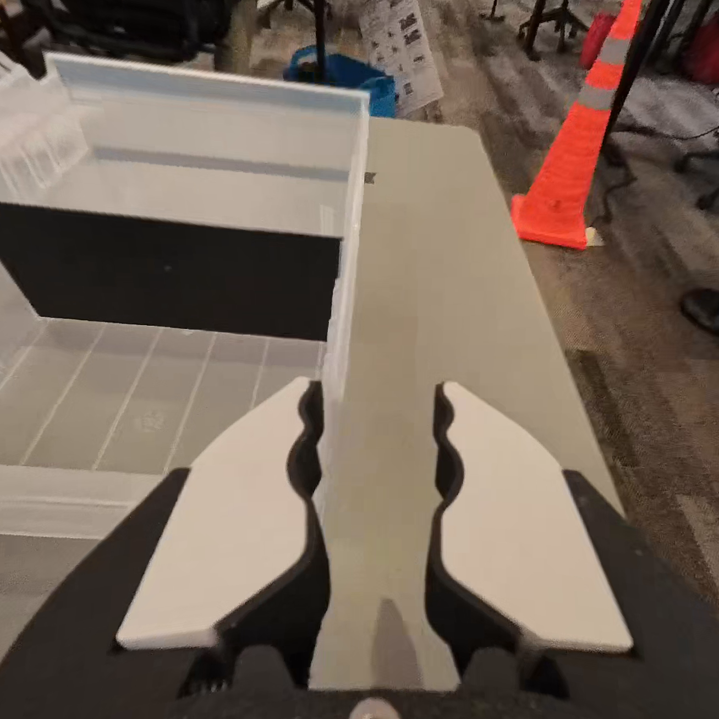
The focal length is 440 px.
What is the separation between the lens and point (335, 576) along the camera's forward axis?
7.55 inches

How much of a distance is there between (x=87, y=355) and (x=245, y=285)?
0.11 m

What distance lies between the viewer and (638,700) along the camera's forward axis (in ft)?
0.16

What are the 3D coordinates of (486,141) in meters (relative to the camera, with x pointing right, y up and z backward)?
(0.665, 1.087, -2.445)

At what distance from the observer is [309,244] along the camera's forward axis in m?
0.25

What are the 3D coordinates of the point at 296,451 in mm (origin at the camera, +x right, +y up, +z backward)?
(-13, -21, -95)

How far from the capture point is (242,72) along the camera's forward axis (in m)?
2.05

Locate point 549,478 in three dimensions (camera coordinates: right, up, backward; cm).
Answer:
(3.9, -2.5, -8.6)

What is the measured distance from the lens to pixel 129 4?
5.204 ft

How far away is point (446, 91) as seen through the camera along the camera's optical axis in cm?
296.8

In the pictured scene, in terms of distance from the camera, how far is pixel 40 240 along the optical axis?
0.26m

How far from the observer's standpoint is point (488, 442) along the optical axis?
0.10 metres

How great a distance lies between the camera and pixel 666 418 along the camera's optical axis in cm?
116.0
